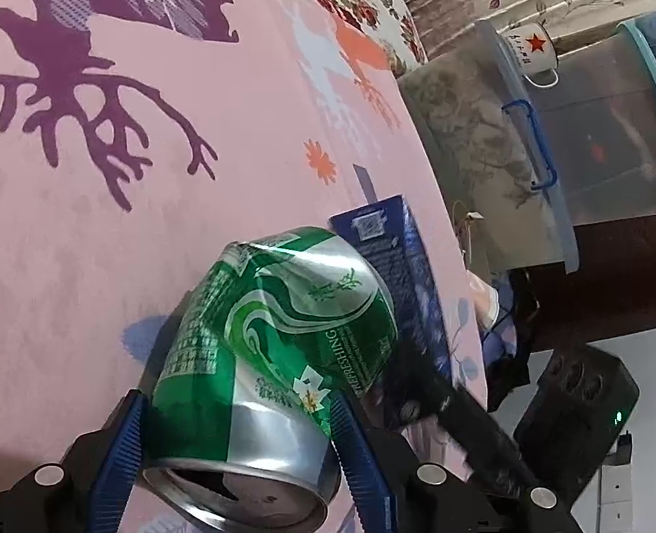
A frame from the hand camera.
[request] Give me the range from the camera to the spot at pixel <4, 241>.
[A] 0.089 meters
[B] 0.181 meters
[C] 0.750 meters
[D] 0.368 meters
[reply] [A]
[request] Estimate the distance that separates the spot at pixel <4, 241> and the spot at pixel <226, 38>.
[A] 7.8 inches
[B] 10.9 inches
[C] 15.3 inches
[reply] [A]
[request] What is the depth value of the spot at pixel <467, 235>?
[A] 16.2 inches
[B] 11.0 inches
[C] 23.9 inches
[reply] [C]
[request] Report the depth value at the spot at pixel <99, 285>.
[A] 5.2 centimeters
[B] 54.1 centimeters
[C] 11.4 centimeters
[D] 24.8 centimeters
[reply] [C]
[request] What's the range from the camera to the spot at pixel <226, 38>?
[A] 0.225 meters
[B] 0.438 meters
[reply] [A]
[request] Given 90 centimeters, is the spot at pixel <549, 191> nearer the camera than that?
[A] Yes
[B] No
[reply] [A]
